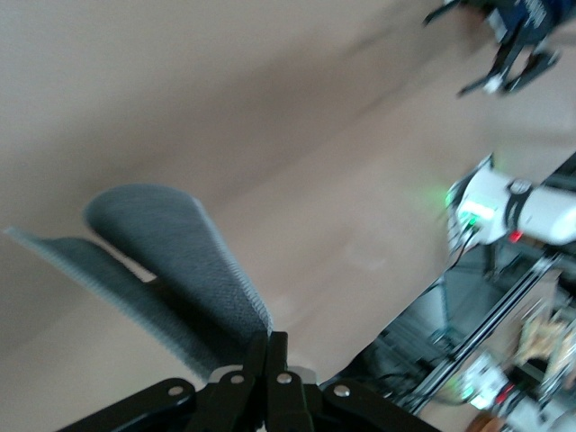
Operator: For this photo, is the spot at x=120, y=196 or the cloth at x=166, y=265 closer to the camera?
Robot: the cloth at x=166, y=265
